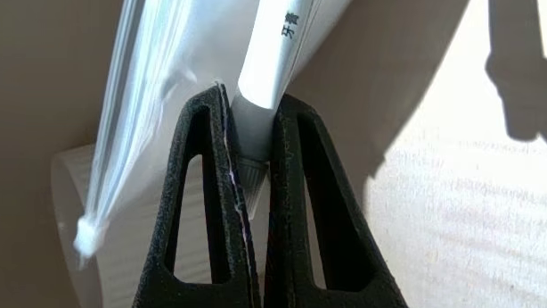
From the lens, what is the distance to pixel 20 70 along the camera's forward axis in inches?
12.24

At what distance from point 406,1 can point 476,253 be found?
0.297ft

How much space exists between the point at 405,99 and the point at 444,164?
2.8 centimetres

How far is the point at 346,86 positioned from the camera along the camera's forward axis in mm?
247

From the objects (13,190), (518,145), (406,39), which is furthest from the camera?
(13,190)

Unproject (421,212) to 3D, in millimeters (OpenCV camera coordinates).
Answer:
(54, 21, 224)

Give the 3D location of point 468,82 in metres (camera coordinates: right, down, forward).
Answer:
(0.063, -0.024, 0.197)

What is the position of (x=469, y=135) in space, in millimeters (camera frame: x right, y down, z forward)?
(64, -7, 200)

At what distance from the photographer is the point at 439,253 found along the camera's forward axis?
0.726ft

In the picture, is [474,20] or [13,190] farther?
[13,190]

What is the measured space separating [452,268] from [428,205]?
2.3 centimetres

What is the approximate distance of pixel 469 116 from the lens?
0.20 meters

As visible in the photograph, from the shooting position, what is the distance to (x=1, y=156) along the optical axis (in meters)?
0.32

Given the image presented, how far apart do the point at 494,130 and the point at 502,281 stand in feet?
0.16

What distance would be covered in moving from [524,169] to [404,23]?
6.5 centimetres

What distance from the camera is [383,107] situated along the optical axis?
0.757 feet

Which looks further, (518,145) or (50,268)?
(50,268)

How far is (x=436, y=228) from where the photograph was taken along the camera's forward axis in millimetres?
220

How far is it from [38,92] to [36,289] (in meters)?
0.13

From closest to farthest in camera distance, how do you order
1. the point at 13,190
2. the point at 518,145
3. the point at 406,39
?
the point at 518,145, the point at 406,39, the point at 13,190

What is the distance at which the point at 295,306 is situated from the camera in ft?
0.28

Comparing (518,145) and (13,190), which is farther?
(13,190)

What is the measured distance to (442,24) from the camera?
0.658 feet
